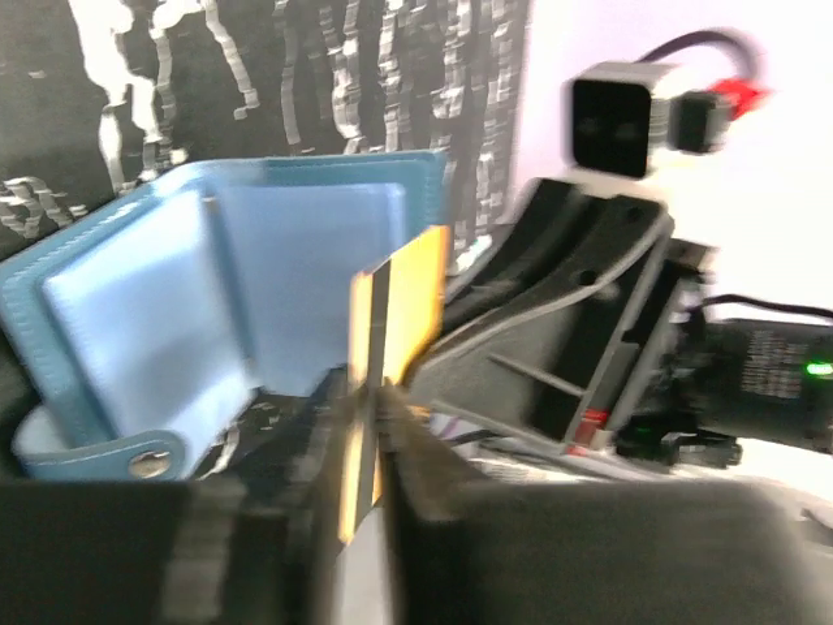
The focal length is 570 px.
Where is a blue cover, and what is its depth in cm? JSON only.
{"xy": [172, 306], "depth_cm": 18.2}
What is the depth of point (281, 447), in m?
0.094
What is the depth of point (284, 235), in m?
0.193
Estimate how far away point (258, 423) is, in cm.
26.2
